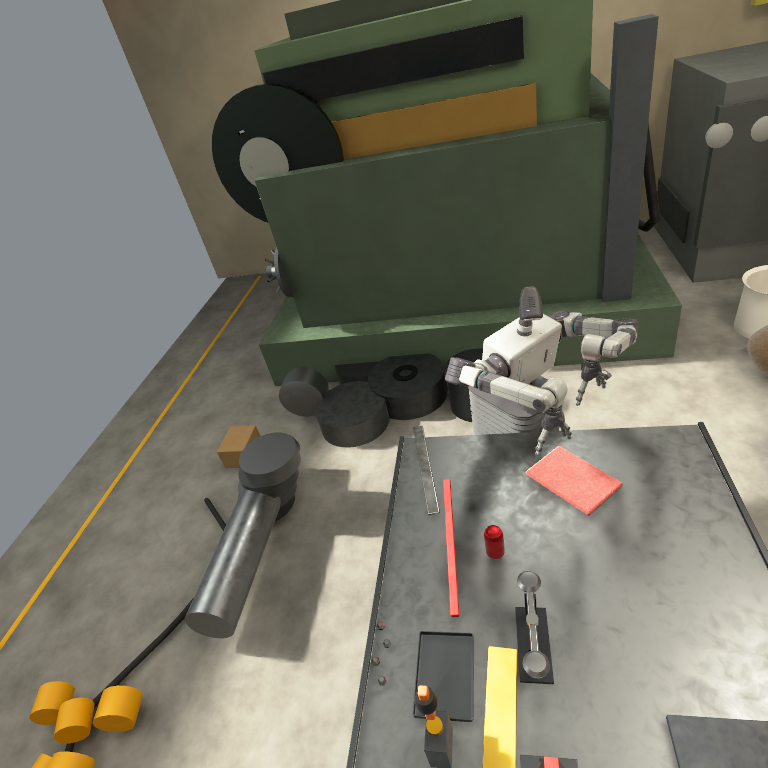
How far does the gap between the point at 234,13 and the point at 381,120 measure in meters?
2.793

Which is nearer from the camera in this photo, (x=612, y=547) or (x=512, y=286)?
(x=612, y=547)

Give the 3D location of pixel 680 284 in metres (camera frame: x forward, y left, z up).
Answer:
(4.740, -2.674, 0.897)

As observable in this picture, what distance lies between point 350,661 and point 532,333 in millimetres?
1832

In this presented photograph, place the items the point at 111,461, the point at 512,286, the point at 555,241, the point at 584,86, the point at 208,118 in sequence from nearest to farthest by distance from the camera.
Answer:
the point at 584,86
the point at 555,241
the point at 512,286
the point at 111,461
the point at 208,118

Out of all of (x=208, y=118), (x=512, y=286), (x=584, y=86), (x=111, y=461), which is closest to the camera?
(x=584, y=86)

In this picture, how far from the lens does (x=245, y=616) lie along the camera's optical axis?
292.9 centimetres

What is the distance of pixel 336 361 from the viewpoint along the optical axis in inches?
174.36

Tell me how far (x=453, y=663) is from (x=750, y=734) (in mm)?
802

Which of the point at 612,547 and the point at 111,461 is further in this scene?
the point at 111,461

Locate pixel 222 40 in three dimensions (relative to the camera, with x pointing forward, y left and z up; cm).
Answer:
(528.0, 162.2, 345.1)

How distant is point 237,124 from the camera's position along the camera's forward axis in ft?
11.969

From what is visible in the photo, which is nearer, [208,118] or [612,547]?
[612,547]

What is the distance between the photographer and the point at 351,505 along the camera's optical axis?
342.2 centimetres

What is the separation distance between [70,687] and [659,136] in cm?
648.5

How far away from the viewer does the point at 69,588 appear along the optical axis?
10.917 ft

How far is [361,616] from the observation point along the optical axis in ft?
9.174

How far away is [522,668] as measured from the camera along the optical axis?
5.340 ft

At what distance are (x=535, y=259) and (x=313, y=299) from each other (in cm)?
176.6

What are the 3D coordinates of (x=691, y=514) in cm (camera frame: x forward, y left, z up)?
(194.8, -114.0, -48.4)

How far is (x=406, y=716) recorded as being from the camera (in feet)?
5.232

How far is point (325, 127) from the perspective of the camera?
3582 mm

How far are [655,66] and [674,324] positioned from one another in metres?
2.819
